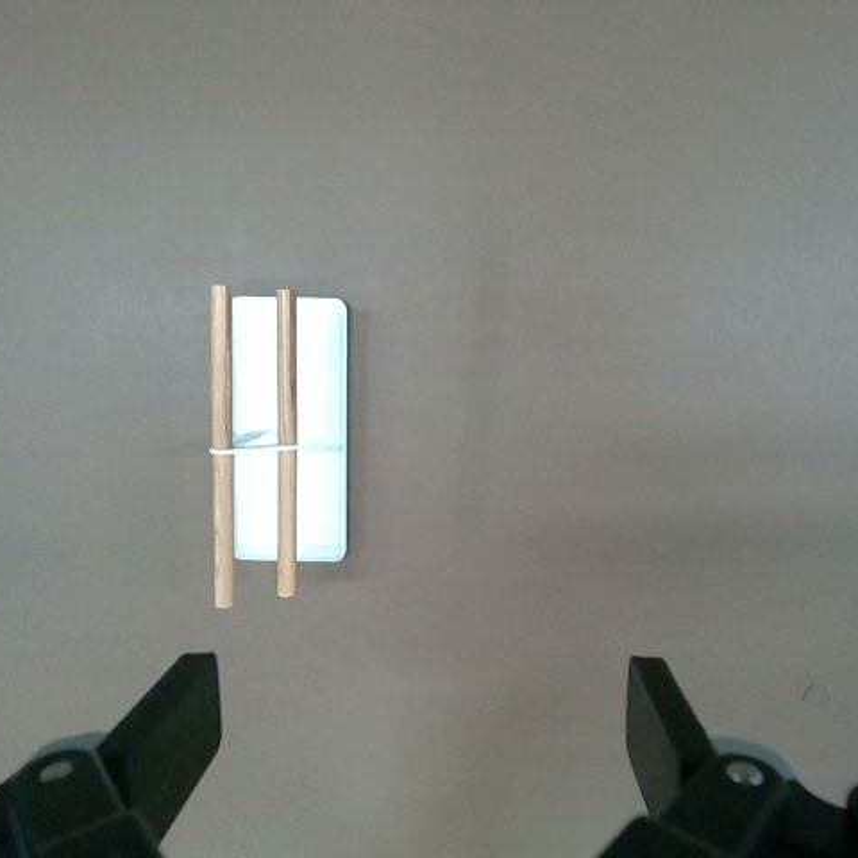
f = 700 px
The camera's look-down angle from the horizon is 85°.
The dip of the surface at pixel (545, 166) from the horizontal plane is 0°.
